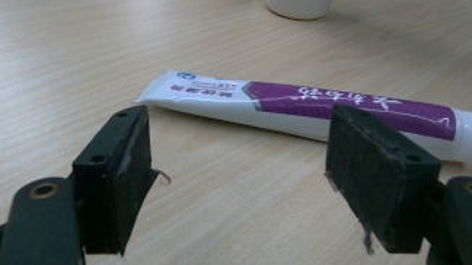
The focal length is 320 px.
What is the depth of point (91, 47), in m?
0.263
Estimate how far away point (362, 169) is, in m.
0.085
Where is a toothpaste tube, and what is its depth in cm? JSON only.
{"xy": [459, 134], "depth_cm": 15.9}
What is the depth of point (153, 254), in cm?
12.8
